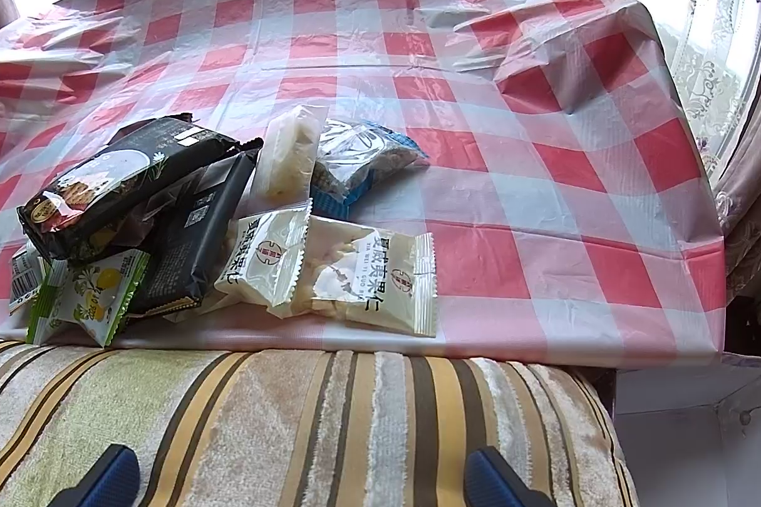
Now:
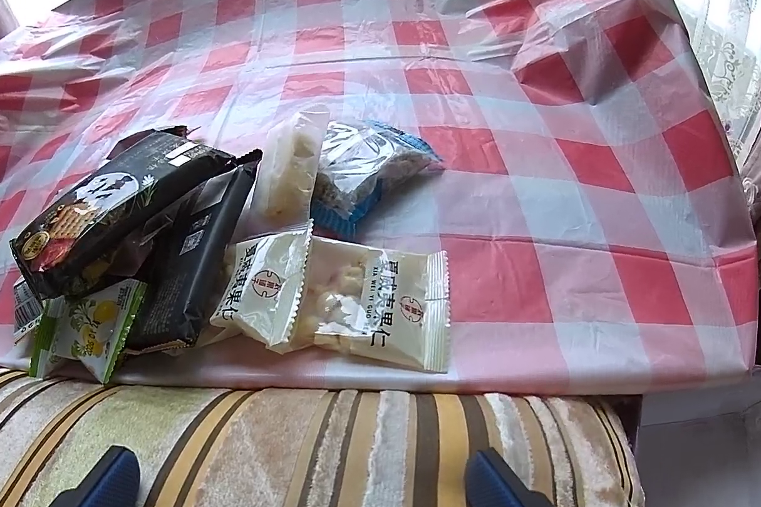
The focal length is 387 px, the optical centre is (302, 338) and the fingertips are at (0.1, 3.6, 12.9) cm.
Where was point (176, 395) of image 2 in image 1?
[180, 354]
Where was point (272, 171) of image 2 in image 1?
[274, 156]
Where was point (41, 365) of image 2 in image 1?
[38, 332]
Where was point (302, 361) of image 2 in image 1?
[300, 325]
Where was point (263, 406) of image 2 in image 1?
[267, 359]
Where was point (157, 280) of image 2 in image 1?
[160, 252]
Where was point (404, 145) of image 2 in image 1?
[393, 141]
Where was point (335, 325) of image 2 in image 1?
[332, 292]
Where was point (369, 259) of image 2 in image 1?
[362, 236]
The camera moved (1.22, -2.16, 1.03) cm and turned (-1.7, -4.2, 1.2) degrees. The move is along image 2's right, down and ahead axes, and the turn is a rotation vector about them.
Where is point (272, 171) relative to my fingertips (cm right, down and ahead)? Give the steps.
Same point in image 1: (274, 156)
Lens distortion: too large to triangulate
Depth by eye ≈ 19.3 cm
Right of the camera ≈ -1.6 cm
Down from the camera ≈ -8.9 cm
Offset = (right, down, depth) - fingertips = (-1.6, -8.9, 19.3) - (0.1, 3.6, 12.9) = (-1.7, -12.5, 6.4) cm
Would closing now pinch that exact spot? no
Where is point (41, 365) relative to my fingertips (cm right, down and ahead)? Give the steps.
Same point in image 1: (38, 332)
Lens distortion: too large to triangulate
Depth by eye ≈ 18.5 cm
Right of the camera ≈ -15.0 cm
Down from the camera ≈ 1.6 cm
Offset = (right, down, depth) - fingertips = (-15.0, 1.6, 18.5) - (0.1, 3.6, 12.9) = (-15.1, -2.0, 5.6) cm
Would closing now pinch that exact spot? no
